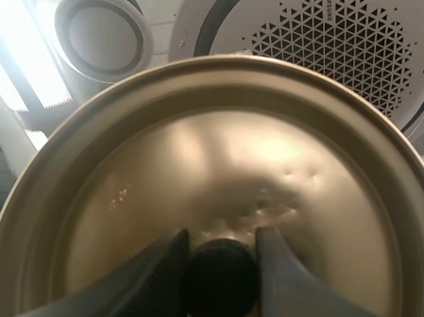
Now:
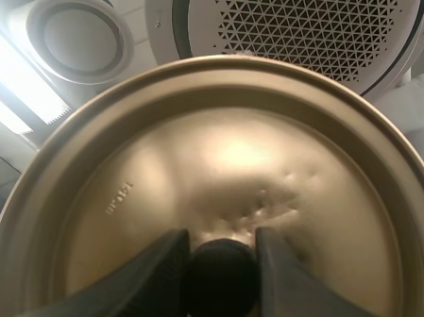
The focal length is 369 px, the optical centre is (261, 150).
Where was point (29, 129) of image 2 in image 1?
[25, 108]
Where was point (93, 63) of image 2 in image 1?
[110, 63]
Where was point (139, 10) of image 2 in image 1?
[167, 26]
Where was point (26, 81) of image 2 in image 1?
[38, 62]
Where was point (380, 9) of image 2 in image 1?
[391, 86]
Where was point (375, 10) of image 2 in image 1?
[387, 86]
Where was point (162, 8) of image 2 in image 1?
[190, 30]
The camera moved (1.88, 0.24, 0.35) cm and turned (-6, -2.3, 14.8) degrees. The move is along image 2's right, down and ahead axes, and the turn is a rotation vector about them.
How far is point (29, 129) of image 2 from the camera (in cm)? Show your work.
Match in image 1: (25, 108)
Lens distortion: small
Corrected for the turn = (25, 108) rotated by (6, 2.3, -14.8) degrees = (36, 130)
Parallax in x = 36 - 29 = 7 px, too small to triangulate
Depth ≈ 118.9 cm
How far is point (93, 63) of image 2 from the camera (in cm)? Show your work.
Match in image 1: (110, 63)
Lens distortion: small
Corrected for the turn = (110, 63) rotated by (6, 2.3, -14.8) degrees = (101, 64)
Parallax in x = 101 - 93 = 8 px, too small to triangulate
Depth ≈ 114.8 cm
